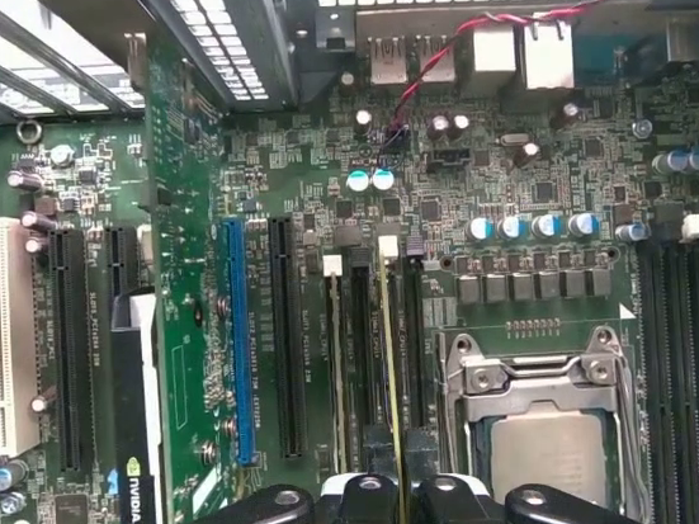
(1) Straight-line distance, the spot at (79,444) to the CPU socket located at (546,440)?
1. 0.320 metres
2. 0.177 metres
Solution: 2
(2) How far does the spot at (495,482) lie from the point of view of this shot?
1. 0.126 metres
2. 0.188 metres
Solution: 2
(3) how about the CPU socket located at (546,440), is it farther than 0.3 metres from the camera
1. No
2. Yes
Solution: 1
(4) Find the distance between the spot at (128,387) and the camera.
1. 0.126 metres
2. 0.266 metres
Solution: 1
(5) Please determine how far apart the spot at (3,10) and the spot at (466,326) are.
1. 0.373 metres
2. 0.079 metres
3. 0.809 metres
4. 0.172 metres
Solution: 4
